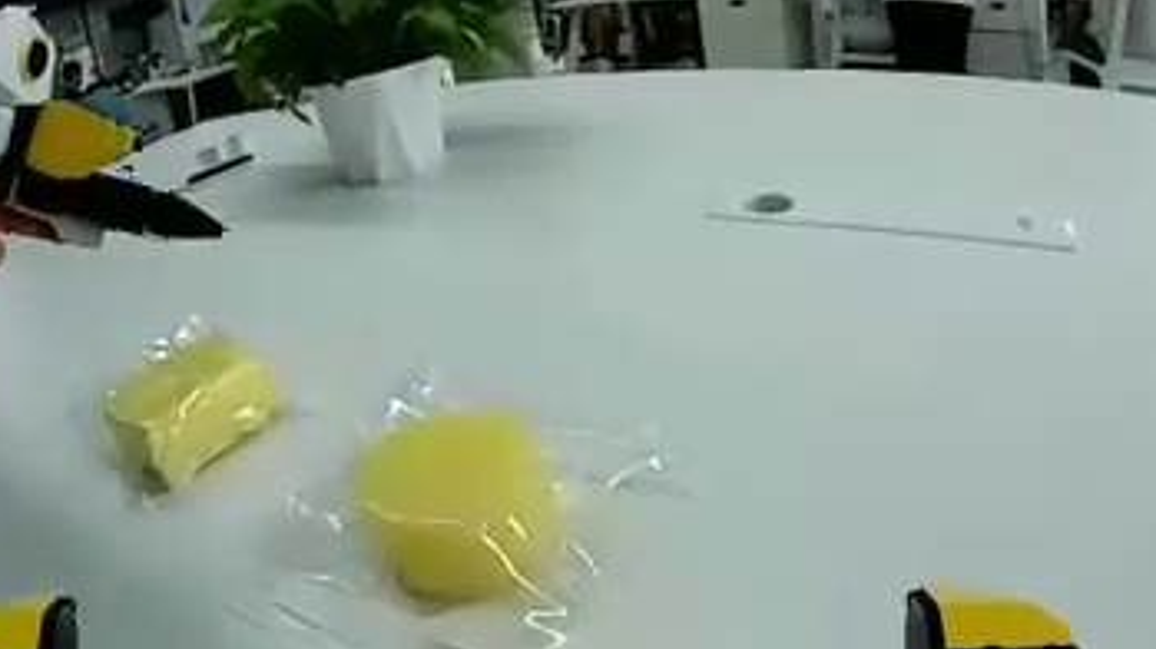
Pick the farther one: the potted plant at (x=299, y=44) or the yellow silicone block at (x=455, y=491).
the potted plant
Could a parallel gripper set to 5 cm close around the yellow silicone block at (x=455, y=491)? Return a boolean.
false
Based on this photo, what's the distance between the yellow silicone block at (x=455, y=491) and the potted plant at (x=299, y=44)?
about 61.6 cm
